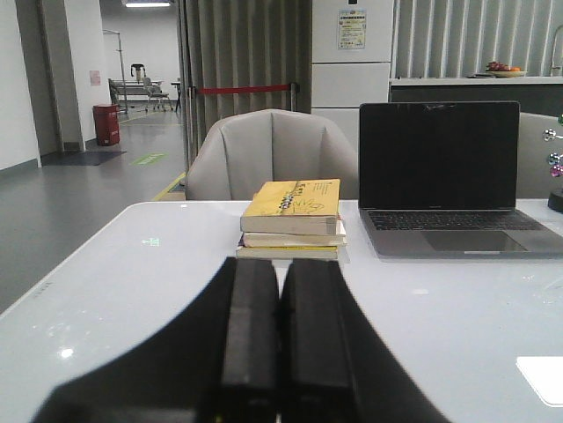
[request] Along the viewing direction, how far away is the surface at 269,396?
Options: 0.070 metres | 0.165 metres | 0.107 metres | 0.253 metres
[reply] 0.070 metres
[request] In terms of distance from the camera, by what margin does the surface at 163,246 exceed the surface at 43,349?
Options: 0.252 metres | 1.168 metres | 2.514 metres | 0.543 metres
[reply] 0.252 metres
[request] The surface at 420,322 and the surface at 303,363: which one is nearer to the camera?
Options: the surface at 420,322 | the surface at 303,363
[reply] the surface at 303,363
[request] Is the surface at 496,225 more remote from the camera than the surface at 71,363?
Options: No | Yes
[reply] Yes
